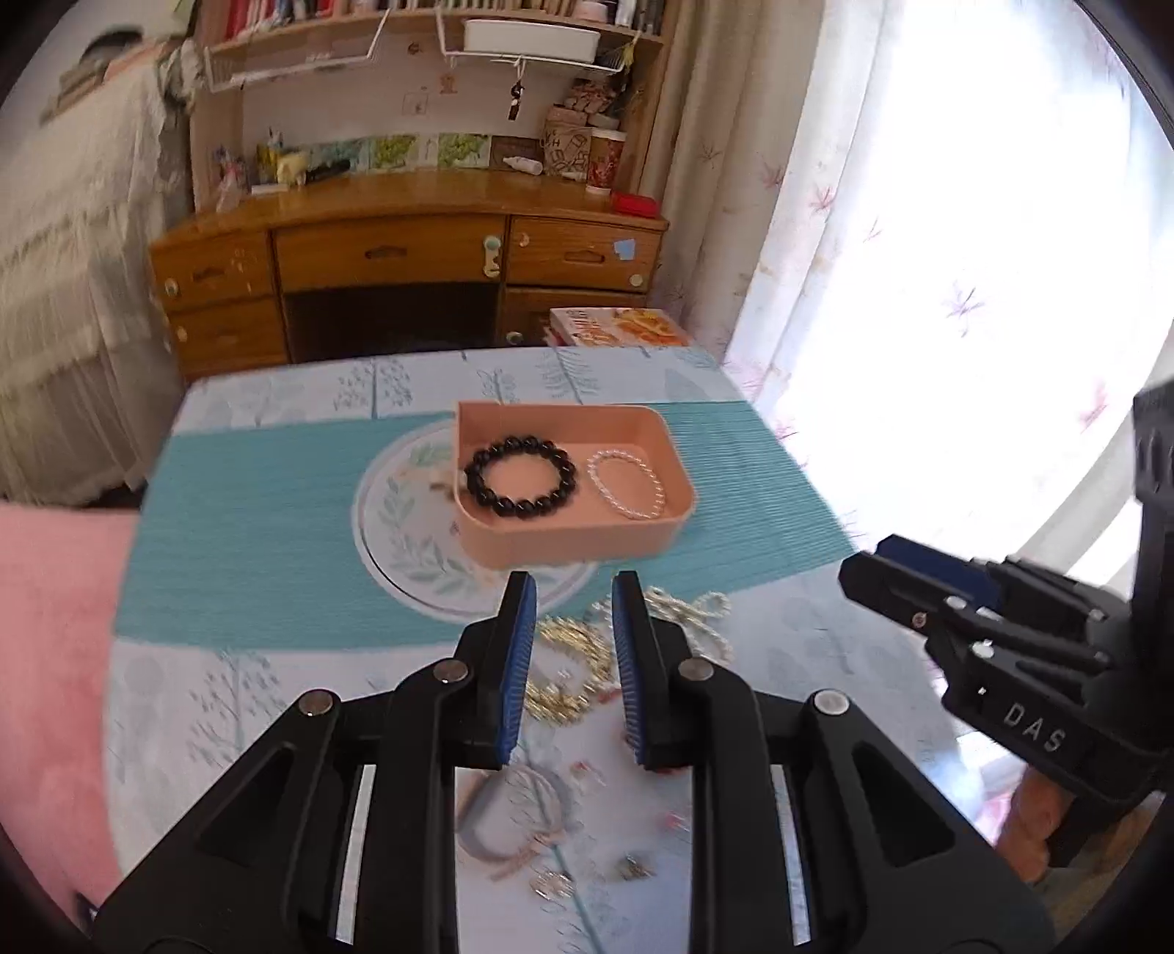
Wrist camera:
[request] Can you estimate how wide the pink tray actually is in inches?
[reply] approximately 7 inches
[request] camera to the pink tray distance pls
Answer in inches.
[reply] approximately 12 inches
